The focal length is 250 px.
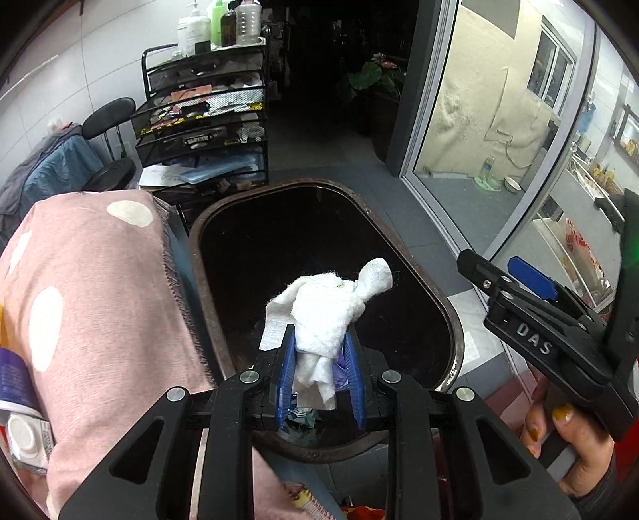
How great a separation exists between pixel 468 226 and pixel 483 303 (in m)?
0.49

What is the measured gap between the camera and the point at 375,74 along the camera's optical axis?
4.428ft

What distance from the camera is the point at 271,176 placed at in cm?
144.0

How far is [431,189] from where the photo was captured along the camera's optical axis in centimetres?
137.5

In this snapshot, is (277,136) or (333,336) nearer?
(333,336)

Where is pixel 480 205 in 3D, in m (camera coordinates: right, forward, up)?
(1.082, 1.366, 0.423)

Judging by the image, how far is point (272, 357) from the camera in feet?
0.30

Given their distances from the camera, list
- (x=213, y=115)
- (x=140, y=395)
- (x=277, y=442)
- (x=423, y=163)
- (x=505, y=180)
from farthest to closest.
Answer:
1. (x=505, y=180)
2. (x=423, y=163)
3. (x=213, y=115)
4. (x=277, y=442)
5. (x=140, y=395)

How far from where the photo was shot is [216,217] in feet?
0.88

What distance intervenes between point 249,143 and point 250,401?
0.56 metres

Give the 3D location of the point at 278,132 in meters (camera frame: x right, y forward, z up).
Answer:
(-0.368, 1.912, 1.197)

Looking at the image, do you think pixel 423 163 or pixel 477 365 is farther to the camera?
pixel 423 163

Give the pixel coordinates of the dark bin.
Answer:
(451,320)

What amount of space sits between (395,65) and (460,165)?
3.456 feet

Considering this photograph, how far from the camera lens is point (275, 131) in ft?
6.33

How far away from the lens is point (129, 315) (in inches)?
5.55

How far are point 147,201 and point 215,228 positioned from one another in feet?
0.44

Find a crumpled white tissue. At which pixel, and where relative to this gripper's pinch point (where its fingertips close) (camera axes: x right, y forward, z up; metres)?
(325, 316), offset (0.003, -0.016, 0.012)

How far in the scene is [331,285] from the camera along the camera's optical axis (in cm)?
12.8
